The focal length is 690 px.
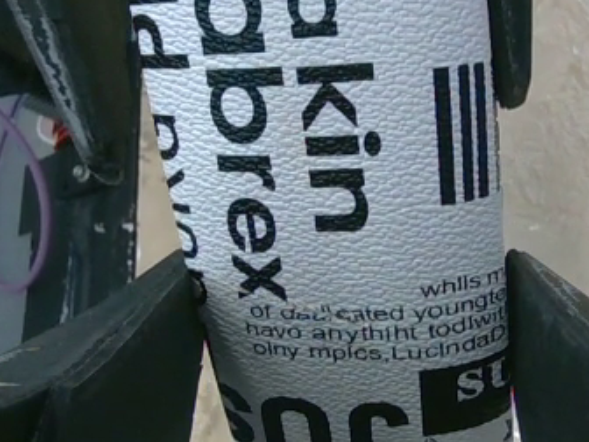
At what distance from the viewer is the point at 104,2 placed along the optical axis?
5.64 inches

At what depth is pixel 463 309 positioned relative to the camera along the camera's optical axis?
123 millimetres

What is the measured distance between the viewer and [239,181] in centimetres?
11.9

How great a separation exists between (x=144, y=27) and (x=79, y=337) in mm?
51

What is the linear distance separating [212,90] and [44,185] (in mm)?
521

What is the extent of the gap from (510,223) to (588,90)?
86 millimetres

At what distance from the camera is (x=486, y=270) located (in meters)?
0.12

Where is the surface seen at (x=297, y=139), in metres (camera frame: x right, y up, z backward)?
(0.001, 0.014, -0.114)

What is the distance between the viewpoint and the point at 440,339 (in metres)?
0.12

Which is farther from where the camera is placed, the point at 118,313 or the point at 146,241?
the point at 146,241

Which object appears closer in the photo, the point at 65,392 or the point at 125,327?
the point at 65,392

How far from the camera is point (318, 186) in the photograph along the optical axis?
4.58 inches

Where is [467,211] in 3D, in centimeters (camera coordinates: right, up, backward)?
(3.0, 0.2, -11.8)

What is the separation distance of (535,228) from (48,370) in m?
0.32

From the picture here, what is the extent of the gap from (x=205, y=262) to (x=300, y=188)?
2.4 centimetres

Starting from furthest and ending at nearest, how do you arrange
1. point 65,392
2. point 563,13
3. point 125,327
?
point 563,13 > point 125,327 > point 65,392

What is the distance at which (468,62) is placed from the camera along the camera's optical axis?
11.1 cm

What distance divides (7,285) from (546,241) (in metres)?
0.44

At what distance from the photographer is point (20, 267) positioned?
591 millimetres

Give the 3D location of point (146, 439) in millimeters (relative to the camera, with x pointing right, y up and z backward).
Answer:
(-22, -32, -106)

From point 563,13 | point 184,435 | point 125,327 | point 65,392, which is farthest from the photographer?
point 563,13

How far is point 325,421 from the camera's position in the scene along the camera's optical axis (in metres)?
0.14

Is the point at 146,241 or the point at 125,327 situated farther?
the point at 146,241
